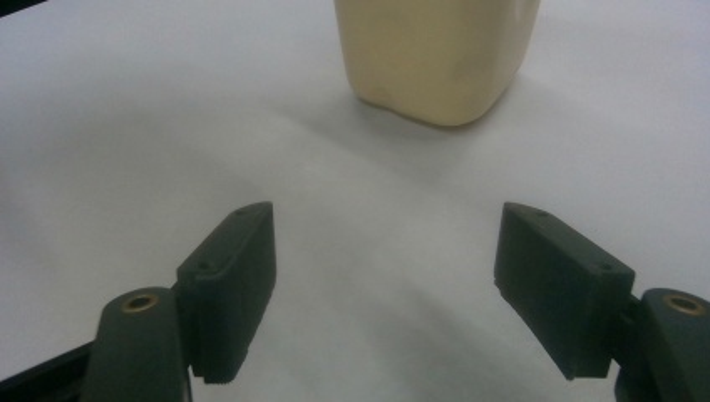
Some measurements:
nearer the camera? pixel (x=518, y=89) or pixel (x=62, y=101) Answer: Pixel (x=518, y=89).
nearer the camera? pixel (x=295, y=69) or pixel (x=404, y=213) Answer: Pixel (x=404, y=213).
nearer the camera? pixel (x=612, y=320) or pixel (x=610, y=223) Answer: Pixel (x=612, y=320).
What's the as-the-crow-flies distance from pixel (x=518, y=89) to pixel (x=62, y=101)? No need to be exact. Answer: 31 cm.
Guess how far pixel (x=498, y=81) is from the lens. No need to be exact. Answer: 18 cm.
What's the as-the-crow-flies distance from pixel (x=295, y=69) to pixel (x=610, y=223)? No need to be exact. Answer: 20 cm.
